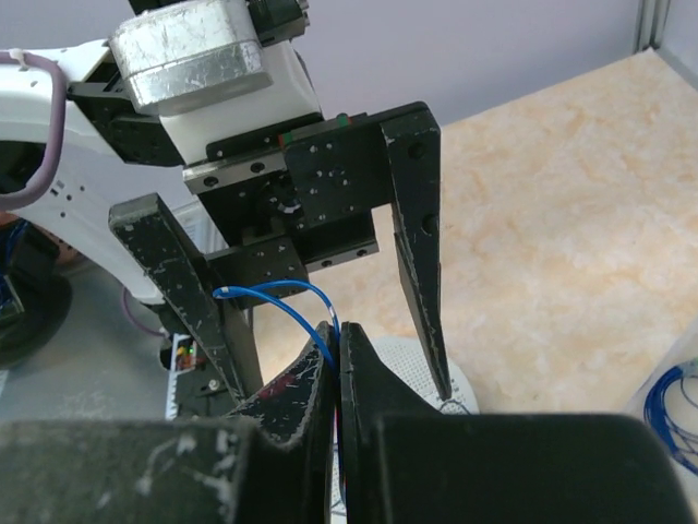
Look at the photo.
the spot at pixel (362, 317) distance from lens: 640 millimeters.
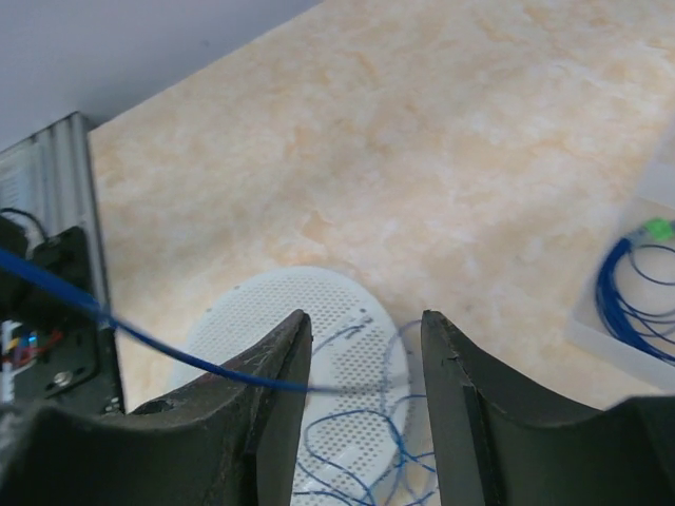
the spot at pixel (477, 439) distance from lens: 72 millimeters.
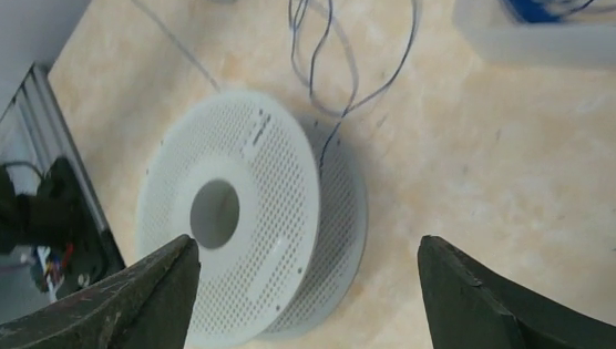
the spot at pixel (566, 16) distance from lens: 298 millimeters.
